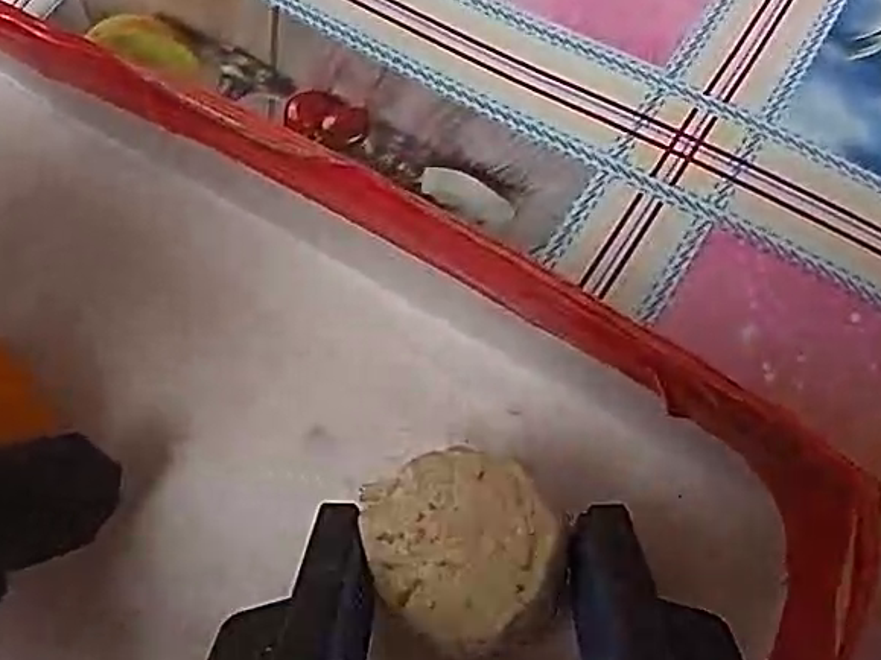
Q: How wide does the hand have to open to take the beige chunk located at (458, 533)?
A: 2.3 centimetres
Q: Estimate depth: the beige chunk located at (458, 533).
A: 10.8 centimetres
